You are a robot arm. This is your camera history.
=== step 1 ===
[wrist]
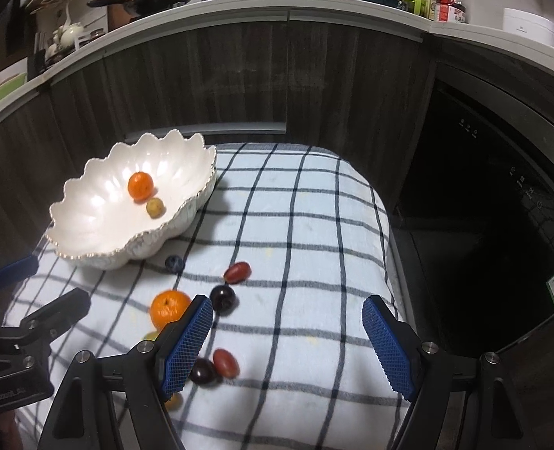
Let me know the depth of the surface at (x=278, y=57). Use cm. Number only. 51.4
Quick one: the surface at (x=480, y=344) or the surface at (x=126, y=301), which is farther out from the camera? surface at (x=480, y=344)
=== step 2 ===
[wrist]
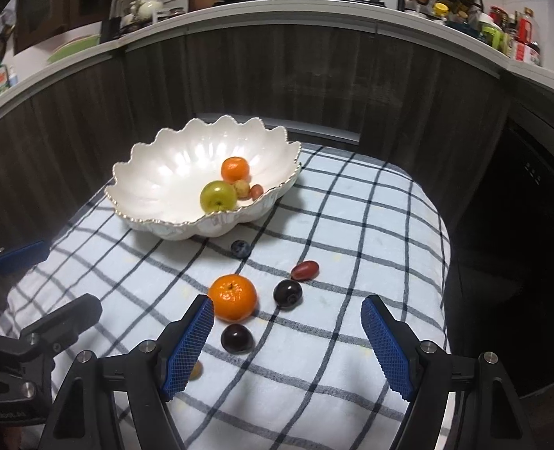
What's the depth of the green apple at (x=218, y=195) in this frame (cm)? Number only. 28.2
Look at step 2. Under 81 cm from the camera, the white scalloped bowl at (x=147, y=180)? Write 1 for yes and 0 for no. 1
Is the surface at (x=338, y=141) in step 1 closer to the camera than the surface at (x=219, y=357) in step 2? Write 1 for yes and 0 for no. 0
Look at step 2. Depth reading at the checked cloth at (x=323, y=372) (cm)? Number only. 17.5
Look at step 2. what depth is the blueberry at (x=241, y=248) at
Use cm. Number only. 26.6
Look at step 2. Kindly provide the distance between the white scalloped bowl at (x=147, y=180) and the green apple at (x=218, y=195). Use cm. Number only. 16.3
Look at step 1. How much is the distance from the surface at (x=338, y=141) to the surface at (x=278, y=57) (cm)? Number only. 31.0
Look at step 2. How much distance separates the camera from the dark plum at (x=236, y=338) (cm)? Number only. 18.3
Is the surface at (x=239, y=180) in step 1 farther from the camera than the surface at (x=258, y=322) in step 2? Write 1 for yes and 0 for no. 1
